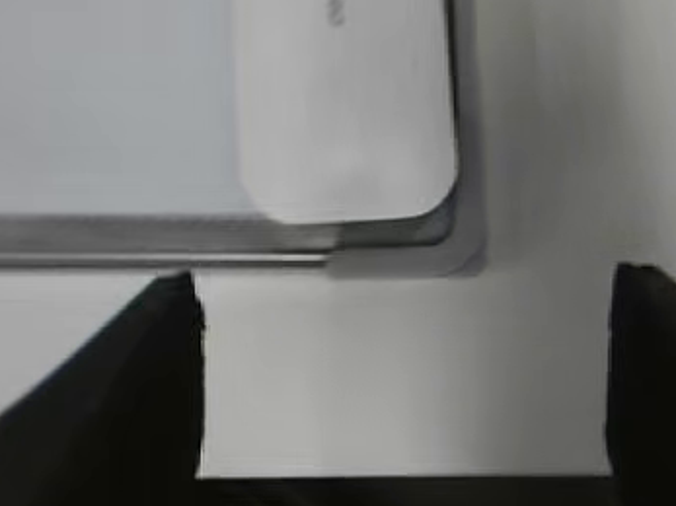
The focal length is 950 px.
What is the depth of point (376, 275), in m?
0.280
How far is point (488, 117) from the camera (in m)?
0.303
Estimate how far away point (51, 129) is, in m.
0.303
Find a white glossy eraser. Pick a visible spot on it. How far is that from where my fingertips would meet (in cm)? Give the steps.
Where the fingertips would meet: pixel (402, 334), depth ≈ 12.1 cm
White glossy eraser: pixel (339, 14), depth ≈ 28.1 cm
Ahead = object depth − fingertip depth = 28.1 − 12.1 = 16.0 cm
Right of the fingertips ≈ -2.0 cm
Down from the fingertips ≈ -6.1 cm
Distance = √(ahead² + right² + down²) = √(16.0² + (-2.0)² + (-6.1)²) = 17.2 cm
